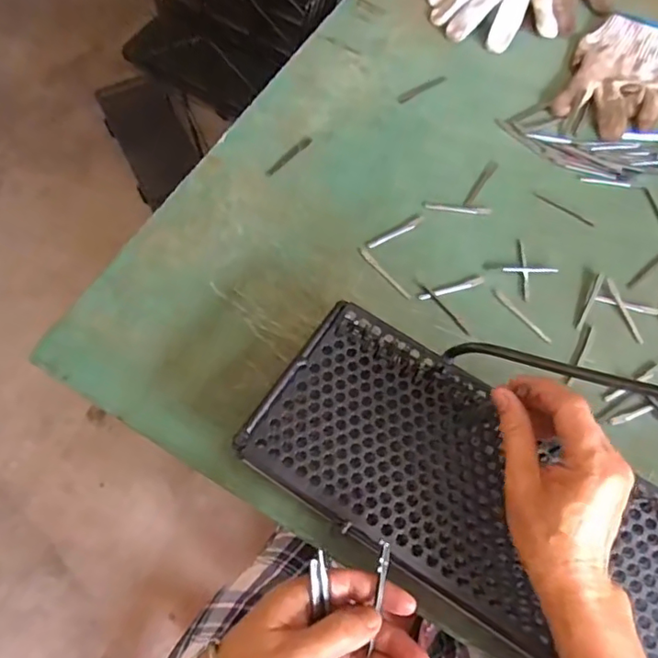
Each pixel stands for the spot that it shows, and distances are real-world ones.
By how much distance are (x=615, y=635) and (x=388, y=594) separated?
4.92 inches

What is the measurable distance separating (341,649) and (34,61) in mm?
1891

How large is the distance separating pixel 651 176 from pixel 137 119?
116.9 cm

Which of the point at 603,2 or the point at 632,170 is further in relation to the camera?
the point at 603,2

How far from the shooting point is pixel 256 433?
1.302ft

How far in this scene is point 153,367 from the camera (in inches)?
19.09

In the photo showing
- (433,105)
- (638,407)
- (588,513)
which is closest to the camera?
(588,513)

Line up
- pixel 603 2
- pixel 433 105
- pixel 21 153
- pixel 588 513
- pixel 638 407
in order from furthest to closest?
pixel 21 153, pixel 603 2, pixel 433 105, pixel 638 407, pixel 588 513

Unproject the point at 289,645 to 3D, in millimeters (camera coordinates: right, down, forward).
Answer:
(-21, 169, 293)

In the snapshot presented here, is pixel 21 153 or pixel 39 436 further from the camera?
pixel 21 153

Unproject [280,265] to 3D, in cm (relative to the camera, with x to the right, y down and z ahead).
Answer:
(-4.7, -6.2, 53.4)

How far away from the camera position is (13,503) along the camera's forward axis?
1.043m

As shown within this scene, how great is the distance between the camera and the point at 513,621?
1.197ft

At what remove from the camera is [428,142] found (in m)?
0.596

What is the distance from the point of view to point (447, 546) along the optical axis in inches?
14.79

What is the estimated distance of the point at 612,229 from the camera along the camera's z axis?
1.828 ft

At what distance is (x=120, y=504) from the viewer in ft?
3.371

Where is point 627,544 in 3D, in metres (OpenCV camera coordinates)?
(0.205, 0.148, 0.377)

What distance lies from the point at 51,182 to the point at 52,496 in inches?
30.69

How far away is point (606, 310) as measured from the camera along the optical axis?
0.523m

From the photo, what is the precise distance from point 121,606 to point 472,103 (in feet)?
3.209

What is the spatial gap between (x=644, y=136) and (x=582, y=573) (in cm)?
50.6

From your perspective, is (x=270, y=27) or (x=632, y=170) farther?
(x=270, y=27)
